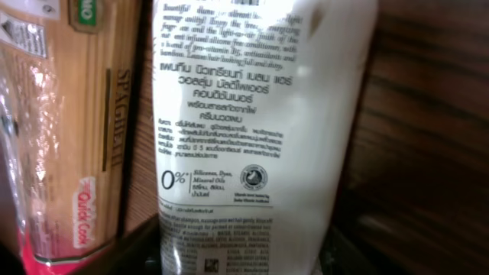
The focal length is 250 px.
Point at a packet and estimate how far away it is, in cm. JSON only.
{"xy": [258, 59], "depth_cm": 6.3}
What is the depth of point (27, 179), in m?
0.12
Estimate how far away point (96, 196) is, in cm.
13.6
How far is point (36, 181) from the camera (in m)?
0.12
